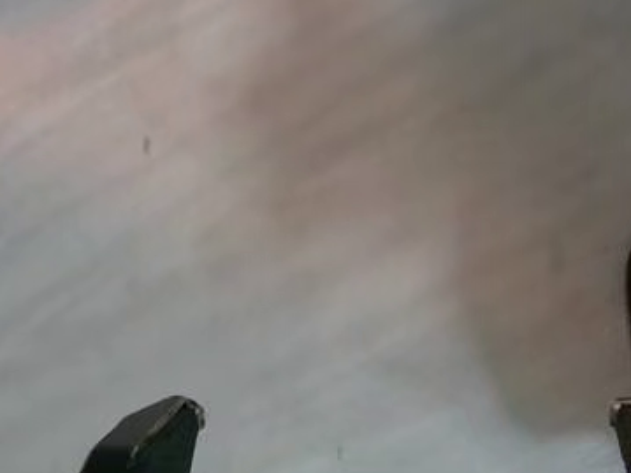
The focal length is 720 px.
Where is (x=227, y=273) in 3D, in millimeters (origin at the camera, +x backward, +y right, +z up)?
(-460, -56, -24)

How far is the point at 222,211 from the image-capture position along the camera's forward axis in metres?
0.452

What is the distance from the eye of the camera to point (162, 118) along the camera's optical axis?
0.448 metres

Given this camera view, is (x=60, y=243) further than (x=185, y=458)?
Yes

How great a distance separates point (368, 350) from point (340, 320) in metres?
0.027

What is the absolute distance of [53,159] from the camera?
0.467 m

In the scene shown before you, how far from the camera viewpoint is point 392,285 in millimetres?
442

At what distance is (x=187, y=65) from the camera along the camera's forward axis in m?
0.439

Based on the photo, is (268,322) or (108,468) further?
(268,322)

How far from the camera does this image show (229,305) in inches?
18.26

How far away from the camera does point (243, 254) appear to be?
0.456m

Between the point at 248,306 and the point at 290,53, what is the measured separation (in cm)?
15.8

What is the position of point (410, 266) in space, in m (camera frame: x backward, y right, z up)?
(-0.438, 0.059, -0.018)

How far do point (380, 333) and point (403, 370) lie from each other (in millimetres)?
28

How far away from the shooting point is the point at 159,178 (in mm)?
456

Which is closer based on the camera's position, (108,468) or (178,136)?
(108,468)

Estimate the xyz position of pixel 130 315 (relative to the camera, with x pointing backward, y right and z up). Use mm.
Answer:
(-475, -121, -52)

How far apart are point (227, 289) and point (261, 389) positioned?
0.071 m

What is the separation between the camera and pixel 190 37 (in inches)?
17.15

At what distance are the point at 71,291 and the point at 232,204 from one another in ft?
0.414

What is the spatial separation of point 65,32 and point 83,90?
0.035 metres
